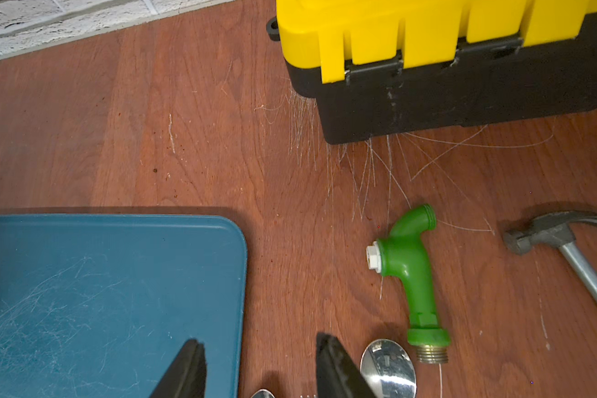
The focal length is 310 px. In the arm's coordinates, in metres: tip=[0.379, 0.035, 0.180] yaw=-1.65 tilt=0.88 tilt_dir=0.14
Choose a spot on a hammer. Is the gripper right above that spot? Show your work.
Hammer: pixel (565, 240)
Going straight down, the gripper lands at: (317, 334)
Gap right in the image ≈ 0.174 m
Gap up in the image ≈ 0.058 m
Image right, in the arm's axes = (cos(yaw), sin(yaw)) = (cos(-1.65), sin(-1.65)) = (-0.079, -0.997)
Image up, in the arm's axes = (-sin(yaw), cos(yaw)) = (0.997, -0.079)
Move = gap right × image right + gap up × image up = 0.174 × (-0.079, -0.997) + 0.058 × (0.997, -0.079) = (0.044, -0.178) m
Goal = tip + move = (0.379, 0.035) + (0.044, -0.178) = (0.423, -0.143) m
Length of the move = √(0.044² + (-0.178)²) = 0.183 m
Lined up (within 0.02 m)? 0.183 ≥ 0.02, so no
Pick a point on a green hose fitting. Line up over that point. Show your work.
Green hose fitting: pixel (409, 274)
Going straight down, the gripper lands at: (317, 334)
Gap right in the image ≈ 0.070 m
Gap up in the image ≈ 0.039 m
Image right, in the arm's axes = (cos(yaw), sin(yaw)) = (cos(-1.65), sin(-1.65)) = (-0.079, -0.997)
Image up, in the arm's axes = (-sin(yaw), cos(yaw)) = (0.997, -0.079)
Move = gap right × image right + gap up × image up = 0.070 × (-0.079, -0.997) + 0.039 × (0.997, -0.079) = (0.033, -0.073) m
Goal = tip + move = (0.379, 0.035) + (0.033, -0.073) = (0.412, -0.038) m
Length of the move = √(0.033² + (-0.073)²) = 0.080 m
Lined up before the move (within 0.02 m)? 0.080 ≥ 0.02, so no
